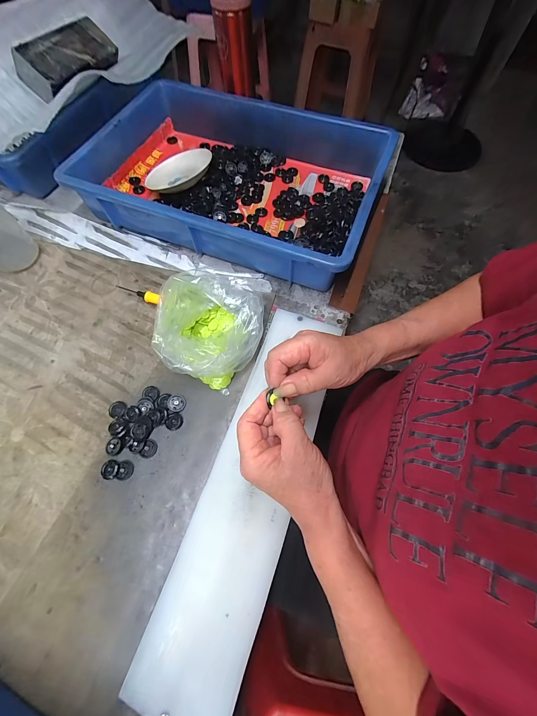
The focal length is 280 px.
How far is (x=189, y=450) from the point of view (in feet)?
1.037

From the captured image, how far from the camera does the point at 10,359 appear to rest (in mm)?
355

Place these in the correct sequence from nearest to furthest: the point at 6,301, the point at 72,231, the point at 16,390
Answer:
the point at 16,390
the point at 6,301
the point at 72,231

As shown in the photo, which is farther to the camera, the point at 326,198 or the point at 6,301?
the point at 326,198

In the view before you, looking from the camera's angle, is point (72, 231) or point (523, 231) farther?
point (523, 231)

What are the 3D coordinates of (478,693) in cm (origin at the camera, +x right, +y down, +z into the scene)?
(10.6, 16.8, 14.0)

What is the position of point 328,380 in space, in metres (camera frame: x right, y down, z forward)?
(0.054, 0.020, 0.252)

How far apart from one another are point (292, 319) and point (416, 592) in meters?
0.288

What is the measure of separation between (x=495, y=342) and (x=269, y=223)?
357mm

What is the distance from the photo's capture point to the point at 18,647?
246 mm

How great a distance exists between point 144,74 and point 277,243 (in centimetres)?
42.1

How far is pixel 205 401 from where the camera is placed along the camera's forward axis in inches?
13.35

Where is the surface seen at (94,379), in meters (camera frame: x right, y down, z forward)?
(-0.216, 0.027, 0.348)

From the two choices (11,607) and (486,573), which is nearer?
(486,573)

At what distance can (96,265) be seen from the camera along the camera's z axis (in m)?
0.417

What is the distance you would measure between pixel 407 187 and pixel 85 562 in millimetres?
1656

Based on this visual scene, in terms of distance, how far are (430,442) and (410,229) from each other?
1.317 m

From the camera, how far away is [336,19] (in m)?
1.005

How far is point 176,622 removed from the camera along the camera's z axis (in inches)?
9.72

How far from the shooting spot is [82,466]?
12.16 inches

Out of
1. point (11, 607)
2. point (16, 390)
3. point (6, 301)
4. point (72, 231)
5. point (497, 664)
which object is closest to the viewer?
point (497, 664)

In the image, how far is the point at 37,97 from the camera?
1.413 feet

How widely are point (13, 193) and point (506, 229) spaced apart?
166.6 cm
